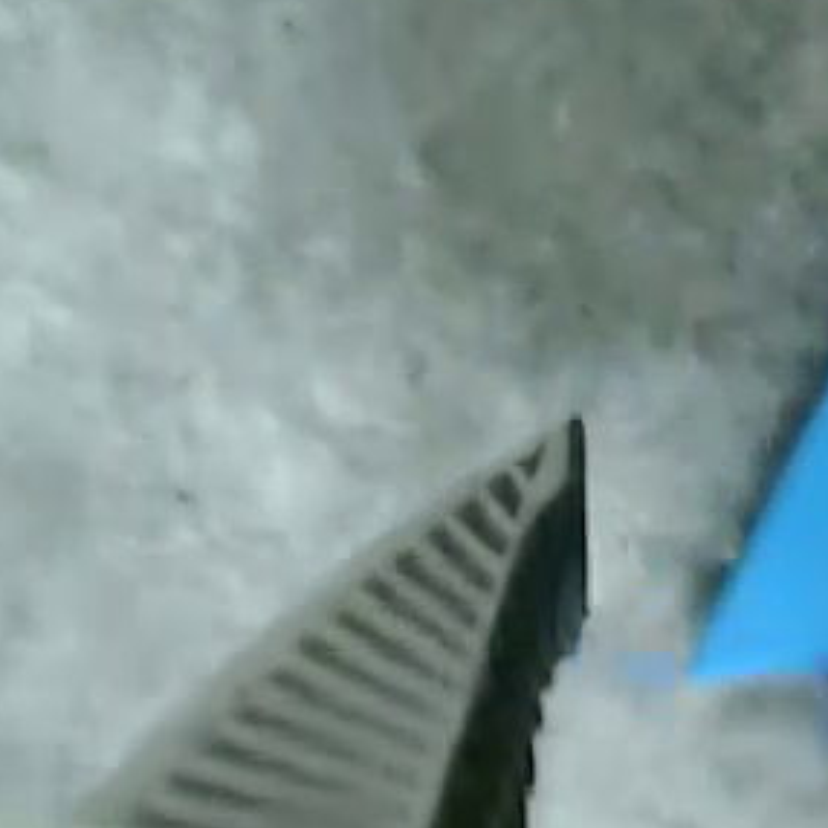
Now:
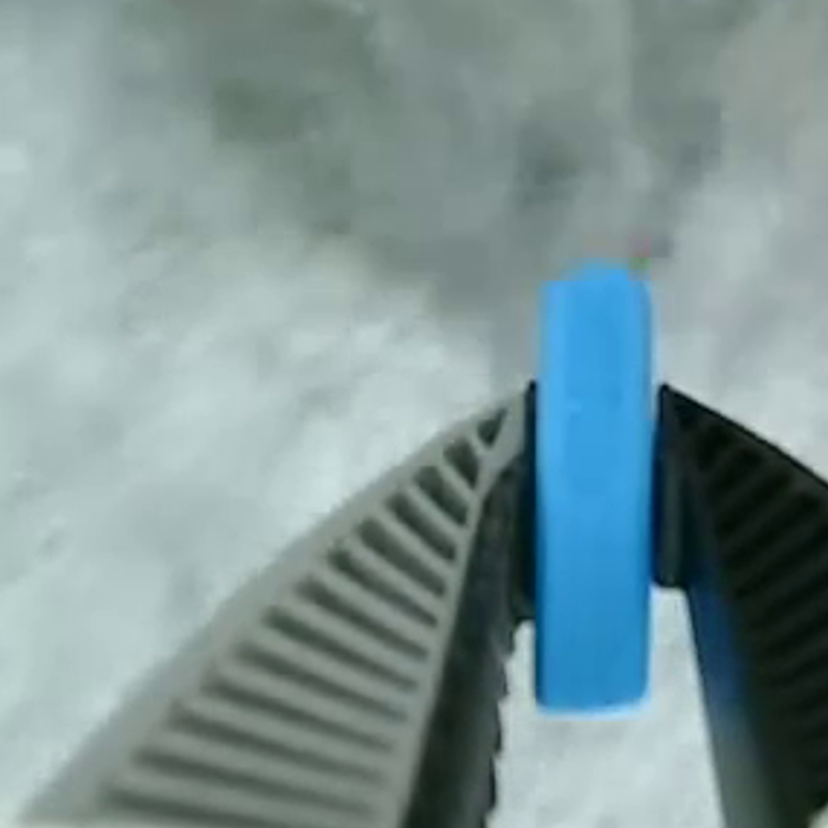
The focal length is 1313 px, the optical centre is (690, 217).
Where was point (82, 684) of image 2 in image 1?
out of view
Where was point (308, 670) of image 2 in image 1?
on the gripper
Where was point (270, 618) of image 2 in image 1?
on the gripper
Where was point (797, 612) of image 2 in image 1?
on the gripper
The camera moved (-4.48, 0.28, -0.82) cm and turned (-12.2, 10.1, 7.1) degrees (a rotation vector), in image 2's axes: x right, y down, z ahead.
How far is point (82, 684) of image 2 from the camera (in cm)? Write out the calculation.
Match in image 1: out of view, so can't triangulate
Depth: about 17.1 cm
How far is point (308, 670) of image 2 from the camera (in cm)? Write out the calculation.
Match in image 1: it moves with the camera, so can't triangulate
Depth: about 8.8 cm
